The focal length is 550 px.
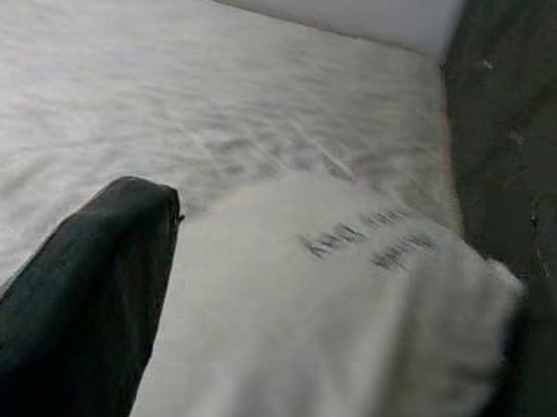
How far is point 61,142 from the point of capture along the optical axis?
763mm

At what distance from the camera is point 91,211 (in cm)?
8.2

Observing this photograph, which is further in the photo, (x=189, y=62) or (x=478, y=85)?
(x=189, y=62)

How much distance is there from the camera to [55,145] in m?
0.76

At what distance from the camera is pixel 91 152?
758 mm

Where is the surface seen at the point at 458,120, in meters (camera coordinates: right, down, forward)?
(0.302, -0.148, 0.891)

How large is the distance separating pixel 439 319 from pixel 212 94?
0.63 metres

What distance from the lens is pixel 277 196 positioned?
0.53 metres

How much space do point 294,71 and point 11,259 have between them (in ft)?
2.09

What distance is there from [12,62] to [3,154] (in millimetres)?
264

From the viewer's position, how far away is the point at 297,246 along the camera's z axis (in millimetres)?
444

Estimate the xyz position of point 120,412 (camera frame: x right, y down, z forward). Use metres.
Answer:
(-0.022, 0.028, 0.081)

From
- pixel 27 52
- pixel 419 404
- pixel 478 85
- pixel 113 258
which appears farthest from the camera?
pixel 27 52

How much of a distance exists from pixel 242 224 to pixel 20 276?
0.41 metres

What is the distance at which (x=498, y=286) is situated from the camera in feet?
1.58

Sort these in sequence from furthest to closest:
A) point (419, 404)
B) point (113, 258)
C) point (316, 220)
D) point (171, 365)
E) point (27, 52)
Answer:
point (27, 52), point (316, 220), point (419, 404), point (171, 365), point (113, 258)

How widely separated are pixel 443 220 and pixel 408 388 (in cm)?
41.4

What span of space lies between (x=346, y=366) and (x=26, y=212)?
0.46 m

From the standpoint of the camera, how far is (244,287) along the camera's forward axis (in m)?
0.40

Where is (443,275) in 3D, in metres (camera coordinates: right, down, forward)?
(0.137, 0.055, 0.450)

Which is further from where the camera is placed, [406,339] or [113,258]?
[406,339]

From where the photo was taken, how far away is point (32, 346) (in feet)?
0.20

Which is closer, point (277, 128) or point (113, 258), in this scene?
point (113, 258)
